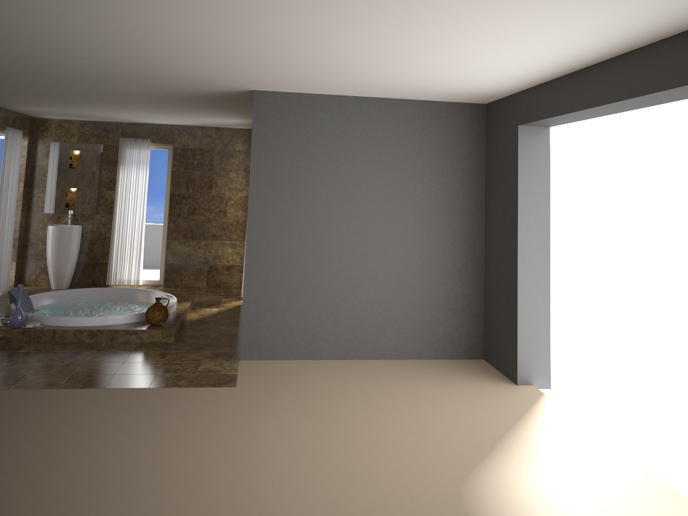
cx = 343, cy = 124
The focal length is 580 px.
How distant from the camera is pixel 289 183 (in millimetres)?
5529

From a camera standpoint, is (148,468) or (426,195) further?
(426,195)

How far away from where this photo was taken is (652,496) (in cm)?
313

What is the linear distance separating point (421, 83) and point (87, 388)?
3561 millimetres

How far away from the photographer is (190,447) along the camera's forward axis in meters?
3.51

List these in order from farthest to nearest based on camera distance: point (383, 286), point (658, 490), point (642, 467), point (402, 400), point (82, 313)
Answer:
point (82, 313)
point (383, 286)
point (402, 400)
point (642, 467)
point (658, 490)

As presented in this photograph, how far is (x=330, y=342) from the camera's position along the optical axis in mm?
5428

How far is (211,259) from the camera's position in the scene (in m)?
9.02

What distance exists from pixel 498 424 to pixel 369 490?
1.35 metres

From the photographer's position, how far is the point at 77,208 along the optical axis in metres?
8.81

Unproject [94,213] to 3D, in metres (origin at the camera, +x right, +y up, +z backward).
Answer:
(-3.80, -1.35, -8.84)

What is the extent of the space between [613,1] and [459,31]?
85 cm

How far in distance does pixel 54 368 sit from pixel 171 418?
1.58m

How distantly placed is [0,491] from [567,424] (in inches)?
138

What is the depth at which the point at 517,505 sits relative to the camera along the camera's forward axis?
2.99 meters

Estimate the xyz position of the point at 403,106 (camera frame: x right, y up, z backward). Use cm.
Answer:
(59, 18, -577)

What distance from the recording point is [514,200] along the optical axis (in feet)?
16.8

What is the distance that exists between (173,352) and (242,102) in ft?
8.61

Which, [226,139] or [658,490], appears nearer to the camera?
[658,490]

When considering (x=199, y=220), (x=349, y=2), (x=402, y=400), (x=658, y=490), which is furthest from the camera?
(x=199, y=220)

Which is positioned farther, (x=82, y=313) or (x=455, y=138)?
(x=82, y=313)

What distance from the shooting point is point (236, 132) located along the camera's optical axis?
9285 millimetres

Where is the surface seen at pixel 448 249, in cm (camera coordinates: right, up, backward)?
(102, -122, -568)
